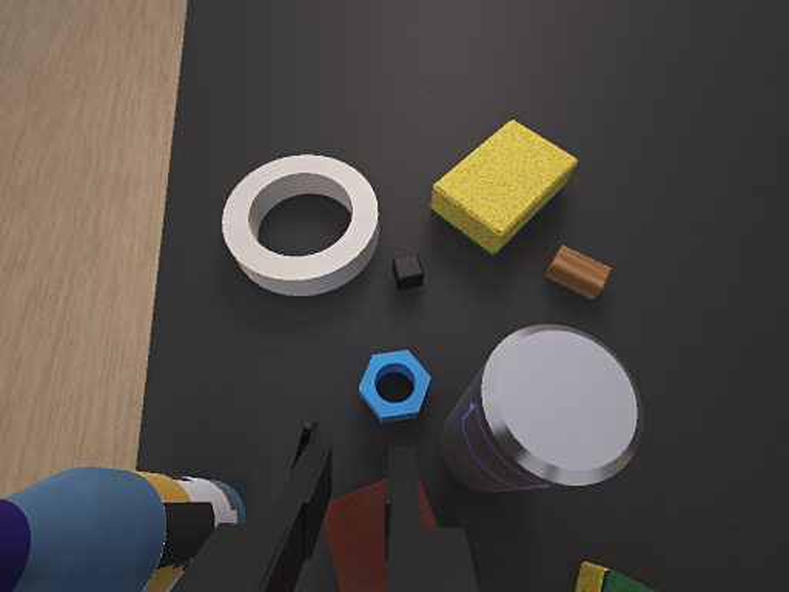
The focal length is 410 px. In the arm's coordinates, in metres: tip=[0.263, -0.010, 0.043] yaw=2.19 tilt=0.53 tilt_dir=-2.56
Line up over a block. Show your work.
Block: pixel (364, 537)
Spot straight below the gripper: (371, 480)
Error right in the image ≈ -0.001 m
Error up in the image ≈ -0.027 m
Image right, in the arm's axes = (cos(yaw), sin(yaw)) = (cos(2.19), sin(2.19)) = (-0.580, 0.814)
Image up, in the arm's axes = (-sin(yaw), cos(yaw)) = (-0.814, -0.580)
Move = error right · image right + error up · image up = -0.001 · (-0.580, 0.814) + (-0.027) · (-0.814, -0.580) = (0.023, 0.015) m
Target = tip + move = (0.263, -0.010) + (0.023, 0.015) = (0.286, 0.005) m
Distance to move = √(0.023² + 0.015²) = 0.027 m
Lined up before the move (within 0.02 m)? 0.027 ≥ 0.02, so no
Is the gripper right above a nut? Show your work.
Nut: pixel (390, 366)
Spot straight below the gripper: (371, 480)
Error right in the image ≈ 0.010 m
Error up in the image ≈ 0.065 m
Image right, in the arm's axes = (cos(yaw), sin(yaw)) = (cos(2.19), sin(2.19)) = (-0.580, 0.814)
Image up, in the arm's axes = (-sin(yaw), cos(yaw)) = (-0.814, -0.580)
Move = error right · image right + error up · image up = 0.010 · (-0.580, 0.814) + 0.065 · (-0.814, -0.580) = (-0.059, -0.030) m
Target = tip + move = (0.263, -0.010) + (-0.059, -0.030) = (0.204, -0.040) m
Distance to move = √((-0.059)² + (-0.030)²) = 0.066 m
Lined up (within 0.02 m)? 0.066 ≥ 0.02, so no
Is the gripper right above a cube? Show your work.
Cube: pixel (407, 272)
Spot straight below the gripper: (371, 480)
Error right in the image ≈ 0.019 m
Error up in the image ≈ 0.132 m
Image right, in the arm's axes = (cos(yaw), sin(yaw)) = (cos(2.19), sin(2.19)) = (-0.580, 0.814)
Image up, in the arm's axes = (-sin(yaw), cos(yaw)) = (-0.814, -0.580)
Move = error right · image right + error up · image up = 0.019 · (-0.580, 0.814) + 0.132 · (-0.814, -0.580) = (-0.118, -0.061) m
Target = tip + move = (0.263, -0.010) + (-0.118, -0.061) = (0.145, -0.071) m
Distance to move = √((-0.118)² + (-0.061)²) = 0.133 m
Lined up (within 0.02 m)? 0.133 ≥ 0.02, so no
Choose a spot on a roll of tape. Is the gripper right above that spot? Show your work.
Roll of tape: pixel (284, 187)
Spot straight below the gripper: (371, 480)
Error right in the image ≈ -0.078 m
Error up in the image ≈ 0.209 m
Image right, in the arm's axes = (cos(yaw), sin(yaw)) = (cos(2.19), sin(2.19)) = (-0.580, 0.814)
Image up, in the arm's axes = (-sin(yaw), cos(yaw)) = (-0.814, -0.580)
Move = error right · image right + error up · image up = -0.078 · (-0.580, 0.814) + 0.209 · (-0.814, -0.580) = (-0.125, -0.185) m
Target = tip + move = (0.263, -0.010) + (-0.125, -0.185) = (0.138, -0.195) m
Distance to move = √((-0.125)² + (-0.185)²) = 0.223 m
Lined up (within 0.02 m)? 0.223 ≥ 0.02, so no
